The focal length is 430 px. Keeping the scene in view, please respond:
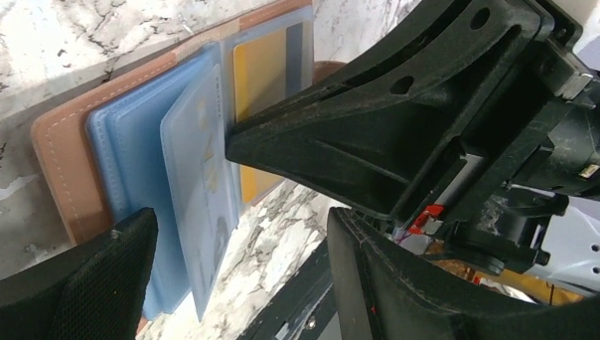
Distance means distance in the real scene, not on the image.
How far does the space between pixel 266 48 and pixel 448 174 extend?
96 millimetres

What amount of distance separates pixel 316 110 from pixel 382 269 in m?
0.09

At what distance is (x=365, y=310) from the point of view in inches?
3.96

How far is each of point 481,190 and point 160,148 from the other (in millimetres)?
122

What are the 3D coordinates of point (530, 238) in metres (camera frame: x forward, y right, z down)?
(0.398, 0.203, 0.060)

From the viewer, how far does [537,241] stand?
1.300 feet

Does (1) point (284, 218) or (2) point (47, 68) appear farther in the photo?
(1) point (284, 218)

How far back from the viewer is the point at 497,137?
163 mm

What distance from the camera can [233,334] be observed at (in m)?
0.27

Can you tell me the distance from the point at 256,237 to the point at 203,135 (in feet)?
0.37

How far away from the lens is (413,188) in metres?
0.18

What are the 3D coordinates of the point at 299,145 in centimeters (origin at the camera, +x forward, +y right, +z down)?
(18.3, -0.1, -1.0)

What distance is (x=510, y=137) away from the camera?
157 millimetres

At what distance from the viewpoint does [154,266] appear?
0.509 feet

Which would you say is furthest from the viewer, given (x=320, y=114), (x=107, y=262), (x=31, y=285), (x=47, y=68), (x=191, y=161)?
(x=320, y=114)

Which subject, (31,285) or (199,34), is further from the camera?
(199,34)

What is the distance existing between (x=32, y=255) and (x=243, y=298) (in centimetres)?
15.6

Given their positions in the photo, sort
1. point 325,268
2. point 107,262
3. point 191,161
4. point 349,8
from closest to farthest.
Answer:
point 107,262 → point 191,161 → point 349,8 → point 325,268

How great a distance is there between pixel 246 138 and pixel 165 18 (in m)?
0.06

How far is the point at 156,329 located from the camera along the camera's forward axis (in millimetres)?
202

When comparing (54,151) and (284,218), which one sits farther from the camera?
(284,218)

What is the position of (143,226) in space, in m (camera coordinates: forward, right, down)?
(0.127, -0.048, 0.017)

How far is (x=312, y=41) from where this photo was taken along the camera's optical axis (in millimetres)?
232
